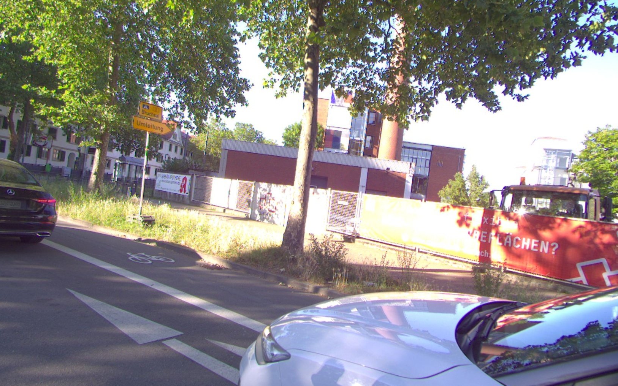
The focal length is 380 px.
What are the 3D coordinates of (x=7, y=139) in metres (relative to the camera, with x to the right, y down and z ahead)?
(-39.30, -6.75, 49.10)

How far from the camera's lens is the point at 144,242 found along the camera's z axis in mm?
9120

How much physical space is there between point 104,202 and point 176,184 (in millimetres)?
10365

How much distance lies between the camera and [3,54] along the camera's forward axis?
96.8ft

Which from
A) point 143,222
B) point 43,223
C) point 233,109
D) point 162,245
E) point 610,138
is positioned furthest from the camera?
point 610,138

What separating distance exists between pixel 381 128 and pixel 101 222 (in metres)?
49.0

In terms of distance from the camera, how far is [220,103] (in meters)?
20.1

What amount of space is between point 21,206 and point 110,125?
33.1ft

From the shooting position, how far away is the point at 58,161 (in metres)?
56.6

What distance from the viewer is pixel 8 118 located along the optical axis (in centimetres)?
4045

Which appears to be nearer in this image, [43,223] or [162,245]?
[43,223]

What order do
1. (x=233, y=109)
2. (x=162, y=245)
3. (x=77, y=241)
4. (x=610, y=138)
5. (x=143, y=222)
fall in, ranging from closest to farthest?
(x=77, y=241), (x=162, y=245), (x=143, y=222), (x=233, y=109), (x=610, y=138)

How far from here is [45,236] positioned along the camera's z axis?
247 inches

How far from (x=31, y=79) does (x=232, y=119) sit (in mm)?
23927

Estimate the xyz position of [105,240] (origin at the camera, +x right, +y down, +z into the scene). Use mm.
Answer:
(-4609, 1040, 8485)

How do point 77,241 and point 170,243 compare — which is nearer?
point 77,241

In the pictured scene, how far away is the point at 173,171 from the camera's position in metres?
31.2

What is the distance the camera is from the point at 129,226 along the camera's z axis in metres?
10.1

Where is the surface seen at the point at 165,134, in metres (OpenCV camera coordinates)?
(-4.28, -1.68, 11.23)

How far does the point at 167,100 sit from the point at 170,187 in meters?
6.51

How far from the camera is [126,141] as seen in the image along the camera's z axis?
5499 centimetres

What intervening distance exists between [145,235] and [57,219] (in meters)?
3.05

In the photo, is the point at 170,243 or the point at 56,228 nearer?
the point at 56,228
